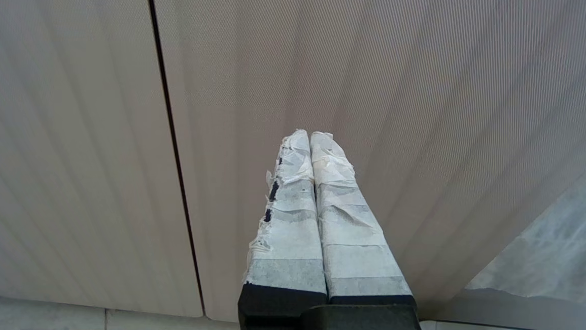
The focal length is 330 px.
Q1. Is the ribbed cabinet door at <412, 78> more than 20 centimeters from where the picture was taken? Reply YES or NO.
A1. YES

Q2. Is the spot at pixel <111, 64> more than 39 centimeters from where the picture was taken? Reply YES or NO.
A2. NO

Q3. Is the spot at pixel <161, 22> more than 39 centimeters from where the picture was taken? Reply YES or NO.
A3. NO

Q4. Is the spot at pixel <183, 144> more than 65 centimeters from where the picture was taken? Reply YES or NO.
A4. NO

Q5. Is the spot at pixel <141, 162> more than 49 centimeters from where the picture was taken? Reply YES or NO.
A5. NO

Q6. Is the spot at pixel <438, 211> more than 50 centimeters from where the picture was taken? Reply YES or NO.
A6. NO

Q7. Range to the spot at pixel <418, 39> in centimeters?
A7. 24.1 centimeters

